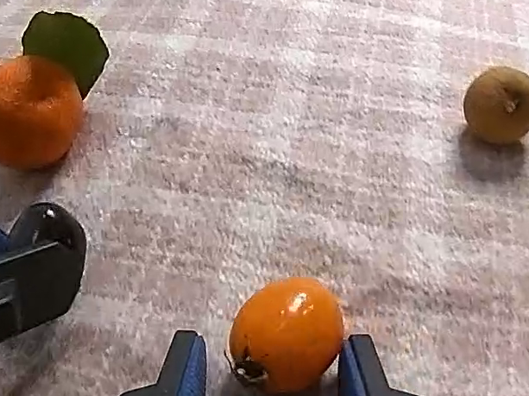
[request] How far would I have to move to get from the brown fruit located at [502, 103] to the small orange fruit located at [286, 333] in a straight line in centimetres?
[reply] 10.4
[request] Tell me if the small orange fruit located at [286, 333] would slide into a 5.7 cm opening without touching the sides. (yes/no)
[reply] yes
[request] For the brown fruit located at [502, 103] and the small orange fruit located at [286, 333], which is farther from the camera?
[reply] brown fruit
